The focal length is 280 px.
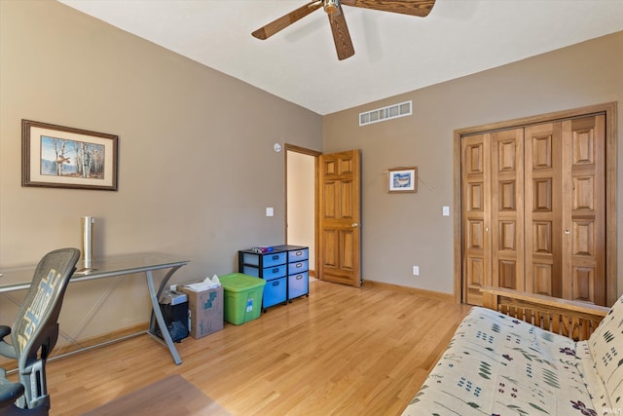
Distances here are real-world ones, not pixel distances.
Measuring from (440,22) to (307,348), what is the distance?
119 inches

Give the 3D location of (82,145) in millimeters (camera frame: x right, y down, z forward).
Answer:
(-1901, -517, 2352)

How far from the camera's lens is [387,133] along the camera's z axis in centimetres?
414

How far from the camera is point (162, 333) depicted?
243cm

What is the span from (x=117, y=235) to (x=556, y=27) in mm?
4344

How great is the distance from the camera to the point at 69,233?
2281 millimetres

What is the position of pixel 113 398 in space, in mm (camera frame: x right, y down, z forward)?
(-1234, 1189, 1767)

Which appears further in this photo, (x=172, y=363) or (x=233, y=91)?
(x=233, y=91)

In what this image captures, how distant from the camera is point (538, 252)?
10.1ft

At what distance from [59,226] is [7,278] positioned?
1.99ft

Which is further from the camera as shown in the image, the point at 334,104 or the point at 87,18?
the point at 334,104

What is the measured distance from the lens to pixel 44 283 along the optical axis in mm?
1096

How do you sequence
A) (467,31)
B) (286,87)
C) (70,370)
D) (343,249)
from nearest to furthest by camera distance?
1. (70,370)
2. (467,31)
3. (286,87)
4. (343,249)

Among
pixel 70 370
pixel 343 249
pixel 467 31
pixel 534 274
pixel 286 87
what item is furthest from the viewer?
pixel 343 249

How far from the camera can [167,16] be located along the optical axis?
2377 millimetres

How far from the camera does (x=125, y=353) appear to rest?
2.30m

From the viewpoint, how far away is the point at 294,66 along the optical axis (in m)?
3.22

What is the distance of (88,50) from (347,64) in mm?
2428

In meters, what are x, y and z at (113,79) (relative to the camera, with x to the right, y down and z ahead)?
(-1.75, -1.14, 2.51)

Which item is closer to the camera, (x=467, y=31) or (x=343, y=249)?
(x=467, y=31)

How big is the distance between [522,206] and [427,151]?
125 cm

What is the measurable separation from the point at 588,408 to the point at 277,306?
281 centimetres

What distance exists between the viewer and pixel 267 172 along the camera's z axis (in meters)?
3.84
